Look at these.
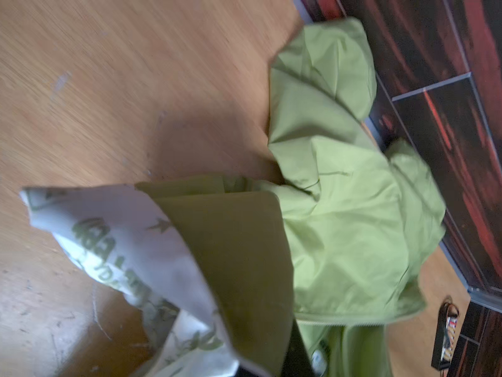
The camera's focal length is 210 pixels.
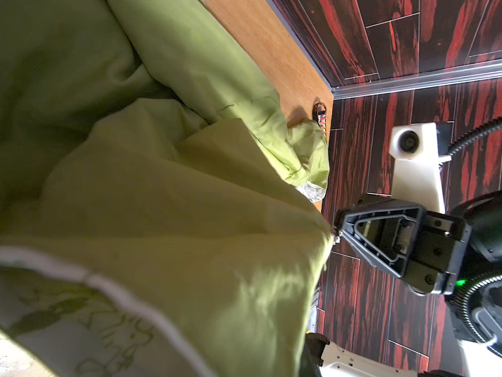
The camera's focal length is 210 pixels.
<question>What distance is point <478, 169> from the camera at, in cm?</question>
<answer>54.0 centimetres.</answer>
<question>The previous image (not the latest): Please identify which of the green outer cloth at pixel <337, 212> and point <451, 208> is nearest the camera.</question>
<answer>The green outer cloth at pixel <337, 212>.</answer>
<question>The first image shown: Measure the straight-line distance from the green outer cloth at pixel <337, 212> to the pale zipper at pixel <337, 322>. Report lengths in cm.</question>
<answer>15.8 centimetres.</answer>
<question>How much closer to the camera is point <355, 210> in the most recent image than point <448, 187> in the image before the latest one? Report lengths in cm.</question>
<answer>22.0 centimetres.</answer>
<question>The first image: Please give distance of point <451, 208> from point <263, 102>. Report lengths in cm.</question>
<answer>48.4 centimetres.</answer>
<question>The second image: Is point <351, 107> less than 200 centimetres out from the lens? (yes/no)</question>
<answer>Yes.</answer>
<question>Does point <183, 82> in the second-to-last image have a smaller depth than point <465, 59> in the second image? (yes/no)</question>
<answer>Yes.</answer>
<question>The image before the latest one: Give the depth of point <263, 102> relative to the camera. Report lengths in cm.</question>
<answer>30.0 centimetres.</answer>
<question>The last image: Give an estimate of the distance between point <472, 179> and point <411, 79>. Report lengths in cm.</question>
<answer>34.5 centimetres.</answer>
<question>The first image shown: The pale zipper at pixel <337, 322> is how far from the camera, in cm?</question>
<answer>30.9 centimetres.</answer>
